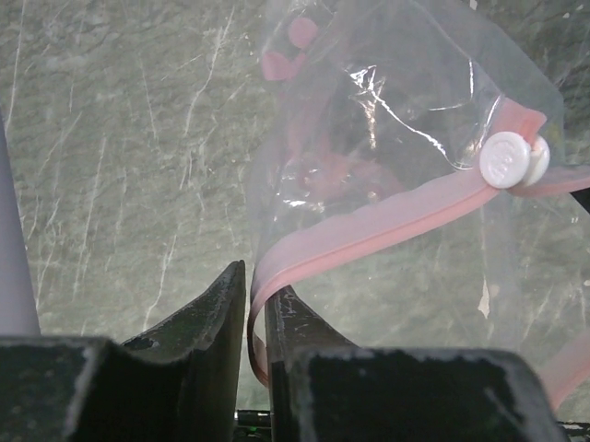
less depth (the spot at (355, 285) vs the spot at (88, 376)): spot at (88, 376)
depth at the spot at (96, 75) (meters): 0.412
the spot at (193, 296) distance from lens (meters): 0.429
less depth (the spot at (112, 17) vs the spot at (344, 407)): spot at (344, 407)
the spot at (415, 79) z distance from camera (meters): 0.357
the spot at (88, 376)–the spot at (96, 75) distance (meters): 0.460
